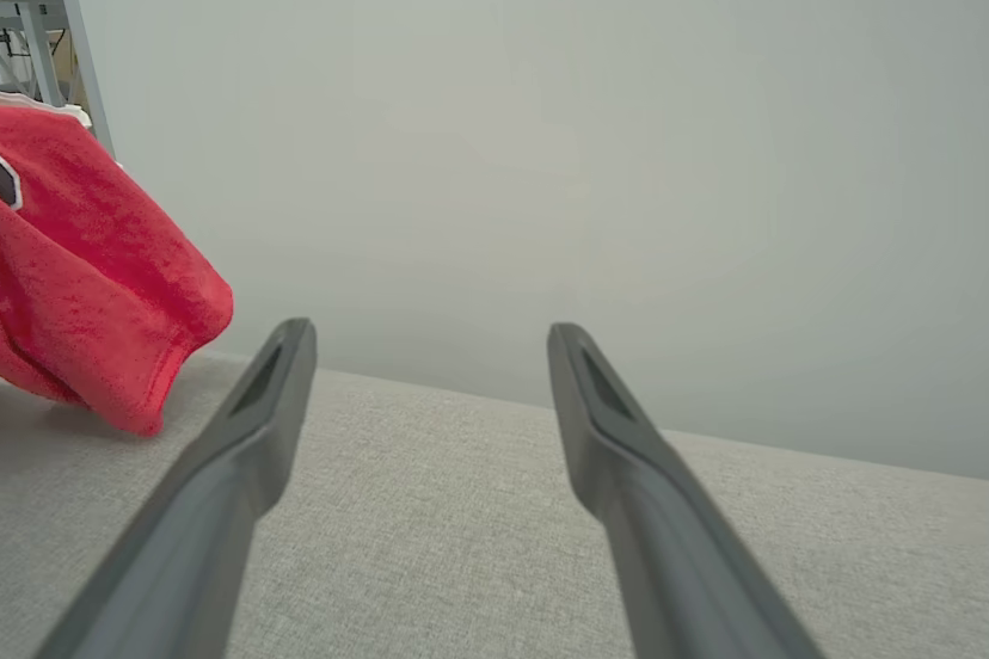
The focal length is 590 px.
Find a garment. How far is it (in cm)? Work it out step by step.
Location: (43, 284)
Endpoints: (9, 381), (34, 102)
Size in pixels = √((34 − 9)² + (381 − 102)²) = 280 px
True size ≈ 14.9 cm
Distance = focal length × true size ÷ size in pixels = 590 × 14.9 ÷ 280 = 31.4 cm
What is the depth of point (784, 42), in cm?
41.0
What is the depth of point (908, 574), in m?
0.25
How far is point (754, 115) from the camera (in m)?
0.43
